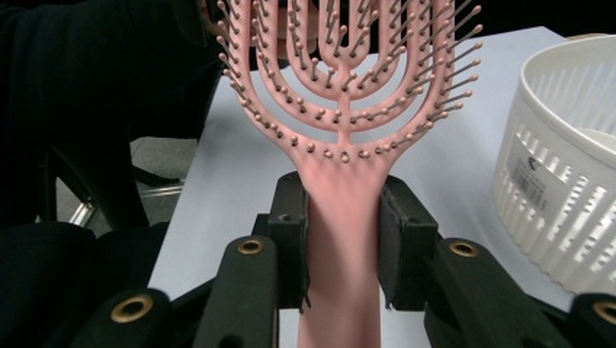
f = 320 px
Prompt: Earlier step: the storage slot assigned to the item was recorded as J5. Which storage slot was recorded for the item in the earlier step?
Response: Slot J5.

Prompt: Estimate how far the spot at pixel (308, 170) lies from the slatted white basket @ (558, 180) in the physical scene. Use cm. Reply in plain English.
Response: Somewhere around 15.5 centimetres.

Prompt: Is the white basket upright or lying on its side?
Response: The white basket is upright.

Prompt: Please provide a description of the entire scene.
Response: A black two-jawed gripper is positioned around the handle of a pink hairbrush with curved, open rows of bristles. Behind it is a pale tabletop, with a white perforated plastic basket on the right. The area to the left is dark, with dark fabric and part of a grey floor visible.

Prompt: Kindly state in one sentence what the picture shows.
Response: The picture shows a pink vented hairbrush between the black jaws of a gripper, above a pale table with a white plastic basket on it.

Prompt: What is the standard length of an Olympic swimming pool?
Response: An Olympic swimming pool is 50 metres long.

